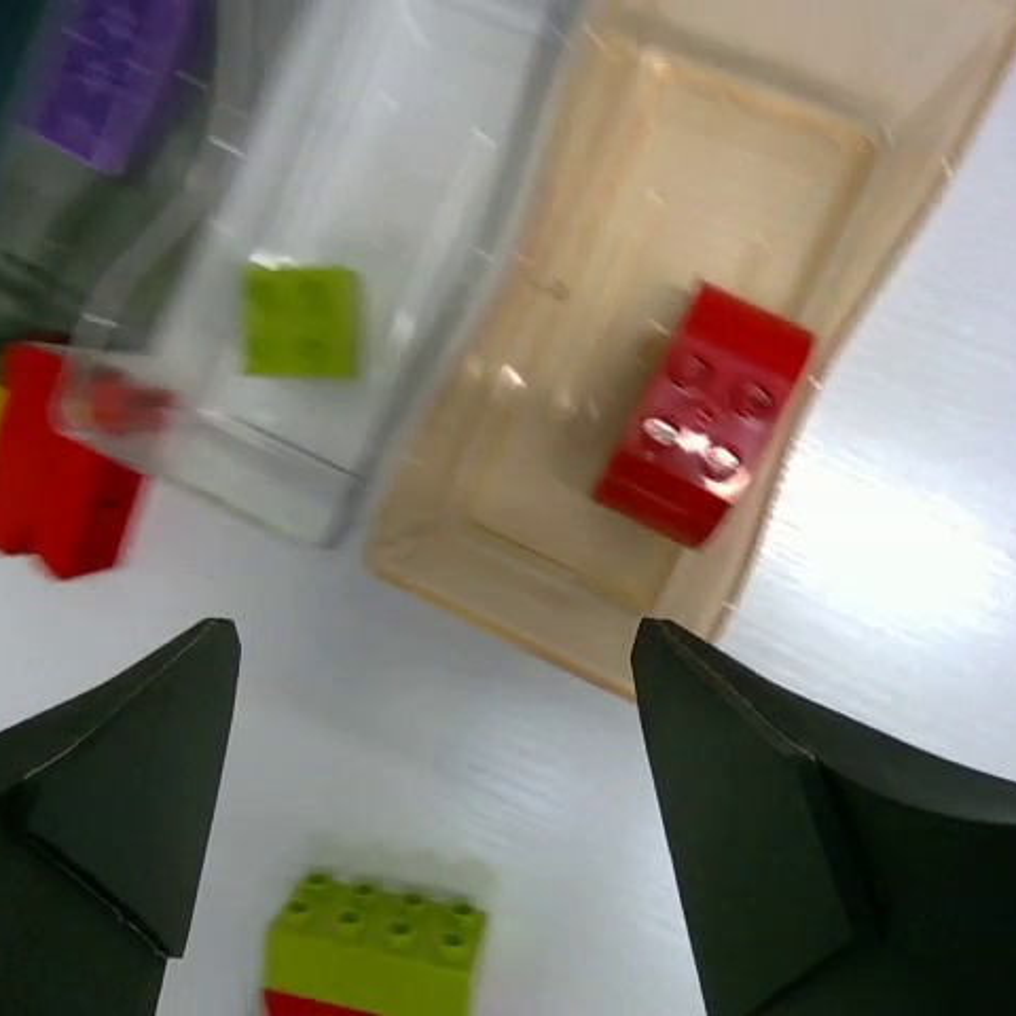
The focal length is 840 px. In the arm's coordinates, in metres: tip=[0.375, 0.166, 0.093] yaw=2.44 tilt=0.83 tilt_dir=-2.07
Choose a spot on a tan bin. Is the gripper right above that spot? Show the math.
Tan bin: at (604, 551)
Going straight down, the gripper lands at: (483, 597)
Offset right in the picture ≈ 0.027 m
Offset up in the picture ≈ 0.006 m
Picture right, in the arm's axes = (cos(yaw), sin(yaw)) = (cos(2.44), sin(2.44)) = (-0.764, 0.645)
Picture up, in the arm's axes = (-sin(yaw), cos(yaw)) = (-0.645, -0.764)
Move = offset right × picture right + offset up × picture up = 0.027 × (-0.764, 0.645) + 0.006 × (-0.645, -0.764) = (-0.024, 0.013) m
Goal = tip + move = (0.375, 0.166) + (-0.024, 0.013) = (0.351, 0.179) m
Length of the move = √((-0.024)² + 0.013²) = 0.027 m
Lined up (within 0.02 m)? 0.027 ≥ 0.02, so no
